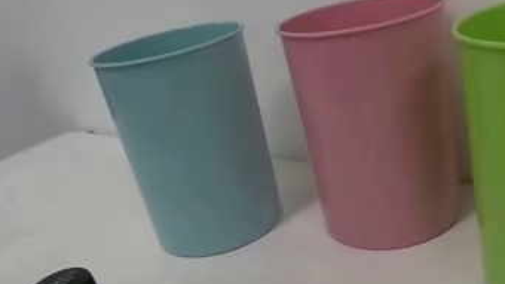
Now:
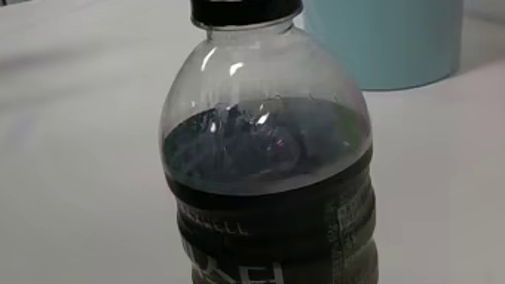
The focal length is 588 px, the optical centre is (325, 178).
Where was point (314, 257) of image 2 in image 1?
out of view
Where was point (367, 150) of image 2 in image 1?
out of view
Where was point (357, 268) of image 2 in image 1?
out of view
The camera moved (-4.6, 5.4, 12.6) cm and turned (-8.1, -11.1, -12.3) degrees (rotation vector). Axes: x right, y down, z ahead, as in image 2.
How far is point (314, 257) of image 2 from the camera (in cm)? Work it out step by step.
Match in image 1: out of view, so can't triangulate
Depth by eye ≈ 17.8 cm
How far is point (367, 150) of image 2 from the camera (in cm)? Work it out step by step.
Match in image 1: out of view, so can't triangulate
Depth by eye ≈ 18.4 cm
